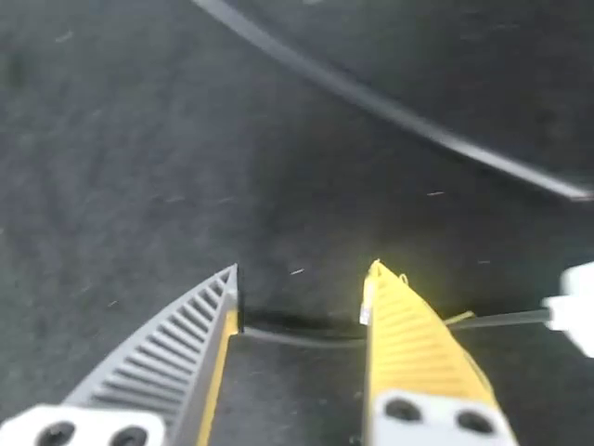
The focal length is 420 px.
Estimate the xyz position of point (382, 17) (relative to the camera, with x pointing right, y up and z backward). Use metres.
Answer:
(0.028, 0.056, -0.120)

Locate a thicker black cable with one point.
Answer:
[389,112]

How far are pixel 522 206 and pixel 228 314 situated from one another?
103 mm

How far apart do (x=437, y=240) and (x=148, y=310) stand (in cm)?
10.4

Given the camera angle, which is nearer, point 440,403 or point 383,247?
point 440,403

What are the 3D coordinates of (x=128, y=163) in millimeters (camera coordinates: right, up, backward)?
(-49, 17, -132)

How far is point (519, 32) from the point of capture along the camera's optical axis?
0.402 feet

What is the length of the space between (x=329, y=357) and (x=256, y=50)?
0.110 m

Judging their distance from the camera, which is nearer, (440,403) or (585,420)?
(440,403)

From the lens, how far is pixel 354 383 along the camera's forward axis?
6.43 inches

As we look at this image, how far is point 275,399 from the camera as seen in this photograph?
166 millimetres

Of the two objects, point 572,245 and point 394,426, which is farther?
point 572,245

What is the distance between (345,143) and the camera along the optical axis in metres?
0.132

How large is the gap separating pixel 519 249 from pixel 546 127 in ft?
0.136

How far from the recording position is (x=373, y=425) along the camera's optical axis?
0.069 meters

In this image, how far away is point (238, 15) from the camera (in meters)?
0.119

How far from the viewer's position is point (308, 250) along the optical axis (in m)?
0.144

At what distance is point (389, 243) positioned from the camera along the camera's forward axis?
0.144m

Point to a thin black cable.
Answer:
(297,337)
